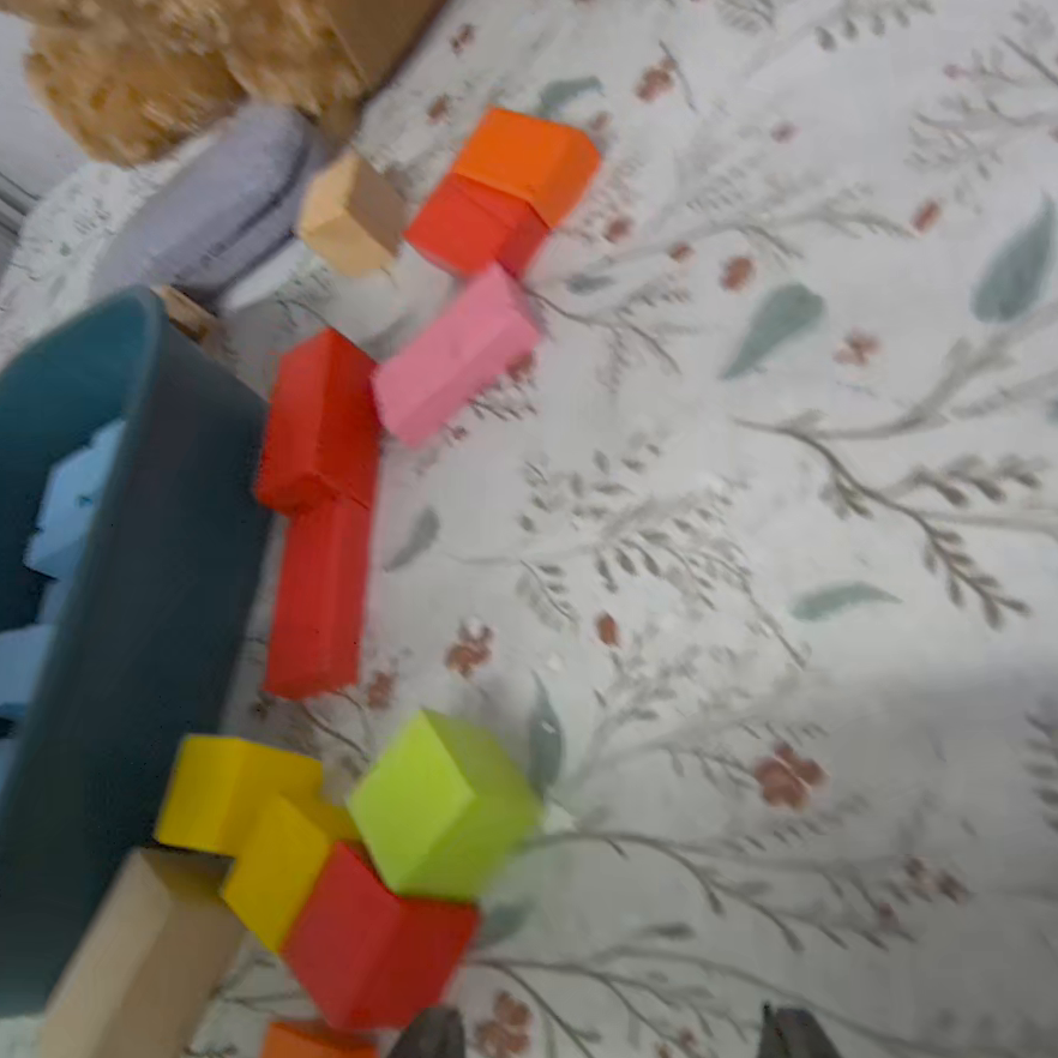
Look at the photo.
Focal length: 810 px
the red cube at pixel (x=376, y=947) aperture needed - 3.9 cm
